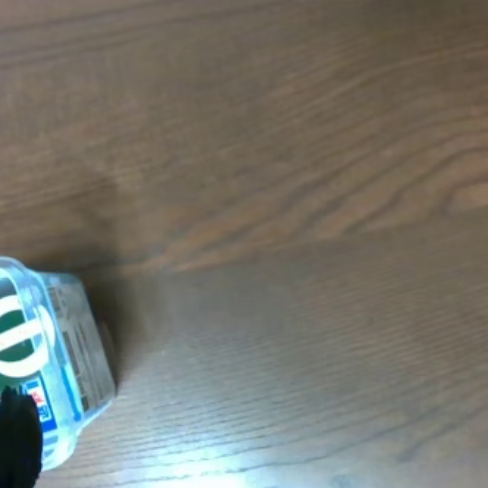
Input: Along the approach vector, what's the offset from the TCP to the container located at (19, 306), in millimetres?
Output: The forward distance from the fingertips along the approach axis to the container located at (19, 306) is 198 mm.
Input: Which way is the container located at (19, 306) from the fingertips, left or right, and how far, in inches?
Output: The side-to-side move that centers the gripper on the container located at (19, 306) is 6.6 in to the left.
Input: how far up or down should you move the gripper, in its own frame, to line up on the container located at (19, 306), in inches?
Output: The up/down move of the end effector in its own frame that lines it up with the container located at (19, 306) is 3.3 in down.
